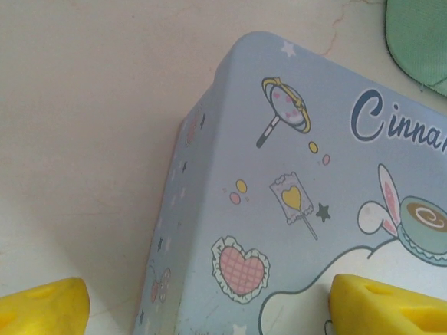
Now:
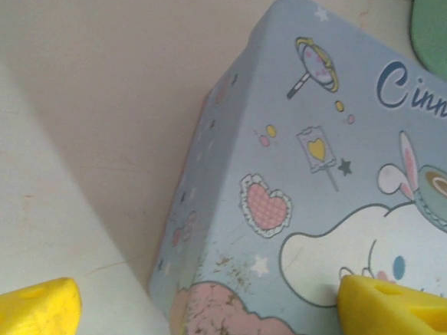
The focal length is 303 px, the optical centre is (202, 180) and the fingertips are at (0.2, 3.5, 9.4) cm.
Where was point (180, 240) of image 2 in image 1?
[158, 298]
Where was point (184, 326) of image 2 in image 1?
out of view
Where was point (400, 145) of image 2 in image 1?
[380, 179]
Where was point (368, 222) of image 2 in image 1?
[351, 267]
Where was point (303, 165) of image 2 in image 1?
[278, 218]
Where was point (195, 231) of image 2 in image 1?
[169, 295]
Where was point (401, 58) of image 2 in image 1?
[375, 85]
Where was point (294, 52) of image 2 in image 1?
[262, 95]
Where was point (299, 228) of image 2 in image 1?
[278, 286]
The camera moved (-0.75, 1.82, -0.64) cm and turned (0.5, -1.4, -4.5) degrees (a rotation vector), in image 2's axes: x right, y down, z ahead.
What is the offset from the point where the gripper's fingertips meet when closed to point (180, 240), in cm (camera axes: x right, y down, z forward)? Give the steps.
Match in image 1: (158, 298)
Lens distortion: small
Corrected for the turn = (158, 298) rotated by (-0.5, 1.4, 4.5) degrees = (156, 297)
Parallax in y = 297 - 240 = 57 px
Pixels from centre = 297 - 180 = 117 px
Depth = (focal length * move down - pixels from centre * move ahead) / parallax = (303 * 1.82 - 117 * (-0.64)) / 57 = (551.46 - (-74.88)) / 57 = 626.34 / 57 = 11.0 cm
Right of the camera = (x - centre x) * depth / focal length = (180 - 202) * 11.0 / 303 = -0.8 cm
Down from the camera = (y - centre y) * depth / focal length = (240 - 180) * 11.0 / 303 = 2.2 cm
From the fingertips = (right, down, depth) - fingertips = (-0.8, 2.2, 11.0) - (0.2, 3.5, 9.4) = (-1.0, -1.3, 1.6) cm
Would the fingertips close on that exact spot? no
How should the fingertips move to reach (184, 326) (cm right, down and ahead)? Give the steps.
Match in image 1: out of view, so can't triangulate
Depth by eye ≈ 8.0 cm
Right of the camera = (x - centre x) * depth / focal length = (184 - 202) * 8.0 / 303 = -0.5 cm
Down from the camera = (y - centre y) * depth / focal length = (326 - 180) * 8.0 / 303 = 3.9 cm
From the fingertips = (right, down, depth) - fingertips = (-0.5, 3.9, 8.0) - (0.2, 3.5, 9.4) = (-0.7, 0.4, -1.4) cm
Would the fingertips close on that exact spot? yes
